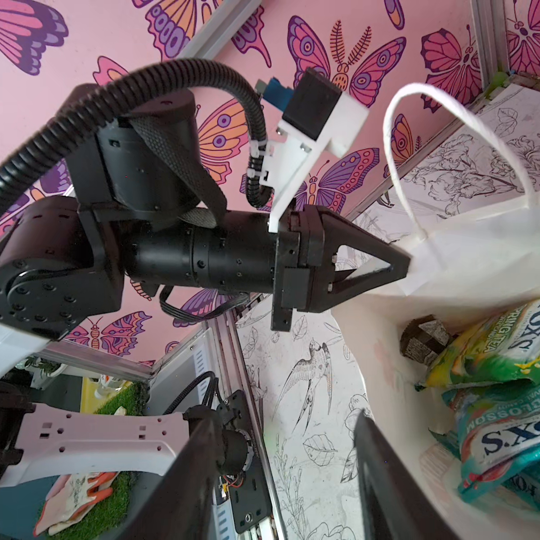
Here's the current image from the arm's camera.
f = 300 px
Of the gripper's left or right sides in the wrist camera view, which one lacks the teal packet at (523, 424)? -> Left.
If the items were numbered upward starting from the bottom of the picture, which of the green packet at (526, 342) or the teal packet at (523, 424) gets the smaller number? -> The teal packet.
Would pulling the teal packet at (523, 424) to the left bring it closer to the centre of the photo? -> Yes.
